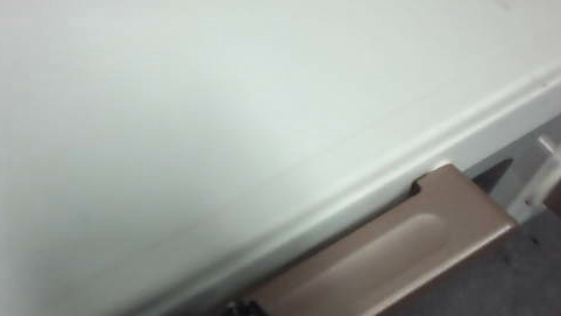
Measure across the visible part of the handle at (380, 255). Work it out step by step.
Real size ~ 2.2 cm
Endpoints: (362, 227), (407, 295)
Size in the image = sqrt((407 - 362)**2 + (295 - 227)**2) = 82 px
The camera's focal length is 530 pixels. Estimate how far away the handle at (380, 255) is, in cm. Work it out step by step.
Distance from the camera = focal length * real size / size in the image = 530 * 2.2 / 82 = 14.2 cm
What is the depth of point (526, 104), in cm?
16.2
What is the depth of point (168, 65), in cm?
16.5
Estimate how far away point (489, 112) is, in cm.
15.3
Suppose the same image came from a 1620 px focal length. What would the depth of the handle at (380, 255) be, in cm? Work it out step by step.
Distance from the camera = focal length * real size / size in the image = 1620 * 2.2 / 82 = 43.5 cm
